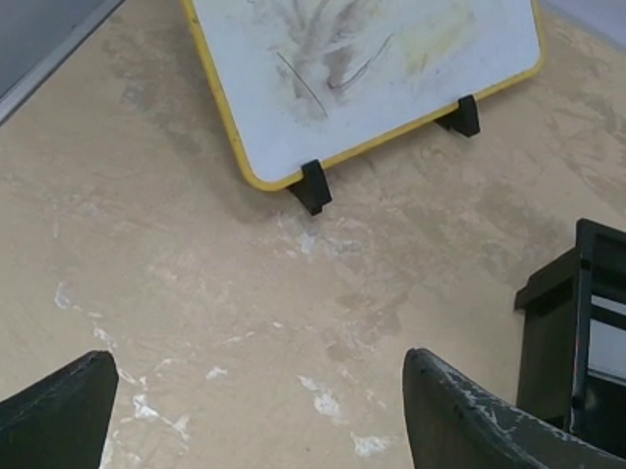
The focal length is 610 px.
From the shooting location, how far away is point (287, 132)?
411mm

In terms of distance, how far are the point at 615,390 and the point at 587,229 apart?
0.13 metres

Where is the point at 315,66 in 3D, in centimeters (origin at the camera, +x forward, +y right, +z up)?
(41.8, 0.1, 11.4)

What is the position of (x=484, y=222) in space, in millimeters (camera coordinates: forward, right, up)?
(475, 132, 9)

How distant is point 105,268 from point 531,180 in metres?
0.34

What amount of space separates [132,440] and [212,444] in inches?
1.86

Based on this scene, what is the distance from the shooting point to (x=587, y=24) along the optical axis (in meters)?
0.60

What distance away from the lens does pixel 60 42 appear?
1.517 feet

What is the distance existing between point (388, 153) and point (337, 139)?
6.6cm

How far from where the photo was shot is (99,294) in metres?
0.38

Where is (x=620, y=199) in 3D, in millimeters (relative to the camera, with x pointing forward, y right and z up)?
(517, 257, 29)

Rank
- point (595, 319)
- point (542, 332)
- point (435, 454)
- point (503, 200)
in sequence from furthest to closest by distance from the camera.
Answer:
point (503, 200) → point (595, 319) → point (542, 332) → point (435, 454)

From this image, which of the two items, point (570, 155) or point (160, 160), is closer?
point (160, 160)

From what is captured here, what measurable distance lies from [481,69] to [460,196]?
0.10m

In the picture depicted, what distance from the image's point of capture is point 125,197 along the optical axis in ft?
1.36

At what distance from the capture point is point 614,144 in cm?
54.3

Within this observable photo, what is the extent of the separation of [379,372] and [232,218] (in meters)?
0.15

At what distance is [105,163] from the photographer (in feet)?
1.39

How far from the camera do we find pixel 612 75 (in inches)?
22.84

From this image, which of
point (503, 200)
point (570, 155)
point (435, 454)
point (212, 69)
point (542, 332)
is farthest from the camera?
point (570, 155)

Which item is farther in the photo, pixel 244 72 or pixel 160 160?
pixel 160 160

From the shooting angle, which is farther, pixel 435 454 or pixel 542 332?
pixel 542 332

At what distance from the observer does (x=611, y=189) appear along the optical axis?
20.45 inches
